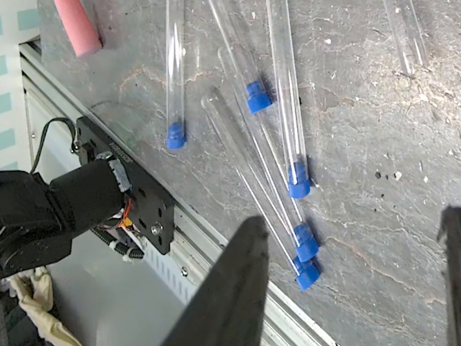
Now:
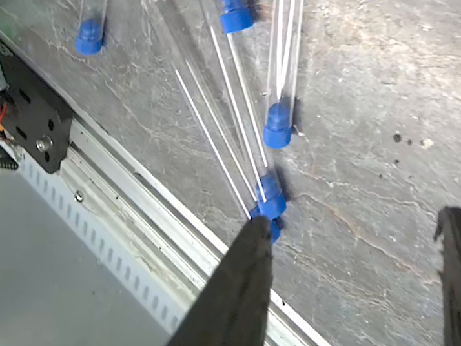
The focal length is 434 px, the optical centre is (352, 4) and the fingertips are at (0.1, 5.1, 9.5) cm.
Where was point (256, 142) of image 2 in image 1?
[290, 199]
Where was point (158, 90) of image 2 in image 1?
[223, 170]
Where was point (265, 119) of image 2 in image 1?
[290, 177]
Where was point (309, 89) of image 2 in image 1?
[315, 147]
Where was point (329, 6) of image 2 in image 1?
[314, 81]
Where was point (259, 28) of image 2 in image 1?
[276, 106]
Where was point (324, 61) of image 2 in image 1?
[319, 123]
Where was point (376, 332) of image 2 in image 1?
out of view
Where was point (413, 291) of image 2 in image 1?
[422, 312]
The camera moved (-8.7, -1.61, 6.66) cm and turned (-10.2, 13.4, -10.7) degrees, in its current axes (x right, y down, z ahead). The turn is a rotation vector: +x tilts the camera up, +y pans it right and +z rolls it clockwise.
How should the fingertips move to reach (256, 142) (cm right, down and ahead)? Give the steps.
Match in image 1: (290, 199)
Lens distortion: small
Corrected for the turn = (290, 199) rotated by (10.2, -13.4, 10.7) degrees = (159, 98)
Parallax in x = 159 - 256 = -97 px
Pixels from centre = 159 - 352 = -193 px
Depth = (focal length × move right - pixels from centre × move ahead) / parallax = (434 × (-8.7) - (-193) × 6.66) / (-97) = (-3775.8 - (-1285.38)) / (-97) = -2490.42 / (-97) = 25.7 cm
Right of the camera ≈ -5.7 cm
Down from the camera ≈ 7.7 cm
Offset = (right, down, depth) - fingertips = (-5.7, 7.7, 25.7) - (0.1, 5.1, 9.5) = (-5.8, 2.6, 16.2) cm
Between the fingers? no
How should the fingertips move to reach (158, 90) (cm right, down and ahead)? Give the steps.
Match in image 1: (223, 170)
Lens distortion: small
Corrected for the turn = (223, 170) rotated by (10.2, -13.4, 10.7) degrees = (87, 62)
Parallax in x = 87 - 158 = -71 px
Pixels from centre = 87 - 352 = -265 px
Depth = (focal length × move right - pixels from centre × move ahead) / parallax = (434 × (-8.7) - (-265) × 6.66) / (-71) = (-3775.8 - (-1764.9)) / (-71) = -2010.9 / (-71) = 28.3 cm
Right of the camera ≈ -12.7 cm
Down from the camera ≈ 5.3 cm
Offset = (right, down, depth) - fingertips = (-12.7, 5.3, 28.3) - (0.1, 5.1, 9.5) = (-12.8, 0.2, 18.8) cm
Between the fingers? no
